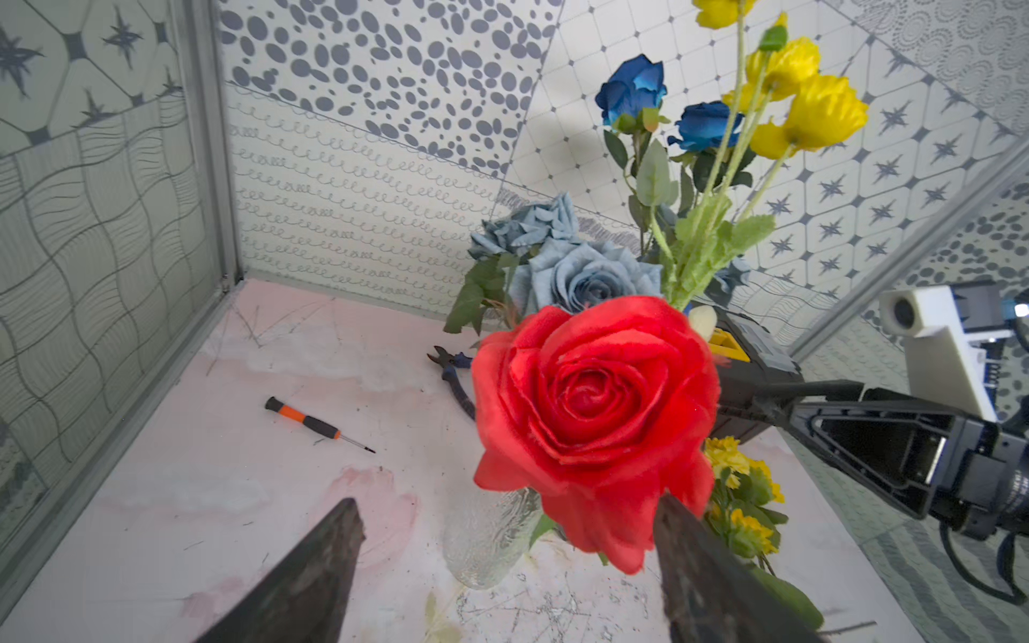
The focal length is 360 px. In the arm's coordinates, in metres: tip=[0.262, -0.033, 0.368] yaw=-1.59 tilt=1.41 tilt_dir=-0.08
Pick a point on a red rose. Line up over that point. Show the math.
Red rose: pixel (595, 384)
Going straight down, the gripper lands: below the picture
Gap right in the picture ≈ 0.023 m
Gap up in the picture ≈ 0.034 m
Picture right, in the arm's axes = (cos(yaw), sin(yaw)) = (cos(-1.59), sin(-1.59)) = (-0.019, -1.000)
Picture up, in the arm's axes = (-sin(yaw), cos(yaw)) = (1.000, -0.019)
Move = gap right × picture right + gap up × picture up = 0.023 × (-0.019, -1.000) + 0.034 × (1.000, -0.019) = (0.034, -0.024) m
Target = tip + move = (0.262, -0.033) + (0.034, -0.024) = (0.296, -0.057) m
Distance to move = √(0.034² + (-0.024)²) = 0.042 m
Lined up already (within 0.02 m)? 0.042 ≥ 0.02, so no
